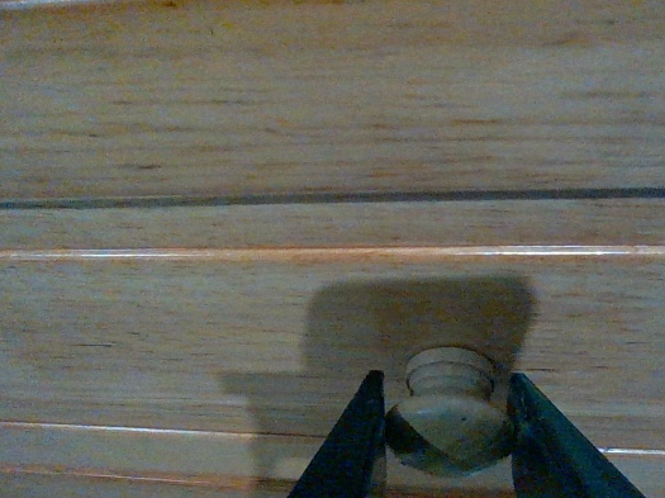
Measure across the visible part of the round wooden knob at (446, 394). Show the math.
Actual span ≈ 2.3 cm
Edges: (442, 346), (453, 475)
Span in pixels = √((453 − 442)² + (475 − 346)²) = 129 px
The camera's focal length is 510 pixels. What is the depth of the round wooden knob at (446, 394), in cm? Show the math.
Distance from the camera = focal length × actual span ÷ span in pixels = 510 × 2.3 ÷ 129 = 9.1 cm
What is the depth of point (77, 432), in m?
0.145
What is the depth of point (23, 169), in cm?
7.6
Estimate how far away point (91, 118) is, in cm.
6.9
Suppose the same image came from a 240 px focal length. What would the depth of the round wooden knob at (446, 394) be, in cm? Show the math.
Distance from the camera = focal length × actual span ÷ span in pixels = 240 × 2.3 ÷ 129 = 4.3 cm
